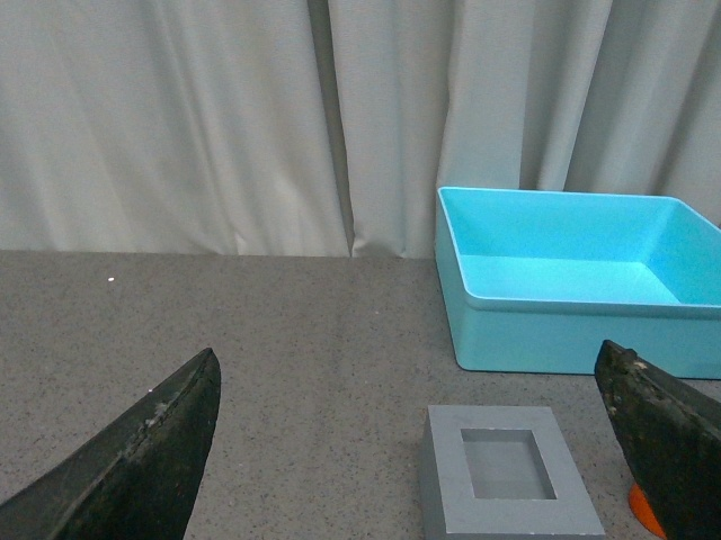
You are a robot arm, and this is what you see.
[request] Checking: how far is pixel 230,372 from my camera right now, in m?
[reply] Roughly 0.449m from the viewpoint.
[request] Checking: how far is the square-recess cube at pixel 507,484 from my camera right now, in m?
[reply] Roughly 0.287m from the viewpoint.
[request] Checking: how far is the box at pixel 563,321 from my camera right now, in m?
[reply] Roughly 0.407m from the viewpoint.
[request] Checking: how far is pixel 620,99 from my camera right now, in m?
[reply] Roughly 0.546m from the viewpoint.
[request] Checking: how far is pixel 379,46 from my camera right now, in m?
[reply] Roughly 0.478m from the viewpoint.
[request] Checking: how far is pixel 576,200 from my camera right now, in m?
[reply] Roughly 0.600m from the viewpoint.
